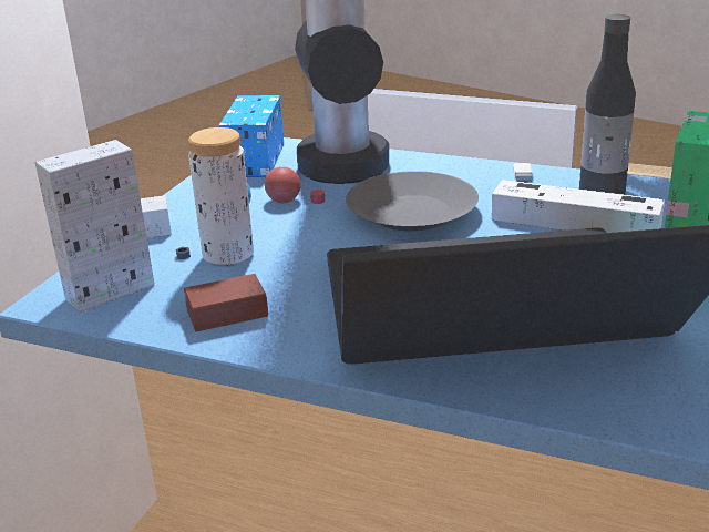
[request] Report the point-to-point distance between the plate at pixel (412, 200) and the laptop at pixel (515, 292). [m]
[reply] About 0.448 meters.
[request] Determine whether the ball at pixel (283, 184) or point (1, 217) is closer to the camera.
[reply] That would be the ball at pixel (283, 184).
[request] Which is at less depth: the laptop at pixel (515, 292) or the plate at pixel (412, 200)?
[reply] The laptop is the nearer one.
[request] So how far away from us is point (335, 157) in this picture (m)?
[reply] Roughly 1.284 meters.
[request] Which one's nearer, point (496, 292) or the box at pixel (96, 224)?
[reply] point (496, 292)
[request] Identify whichever of point (687, 263) and point (336, 265) lies farther from the camera.
[reply] I think point (336, 265).
[request] depth from camera for point (207, 224)
[m]
[reply] That's 1.063 meters.
[request] distance from camera to point (627, 80) (m)?
[reply] I'd say 1.137 meters.
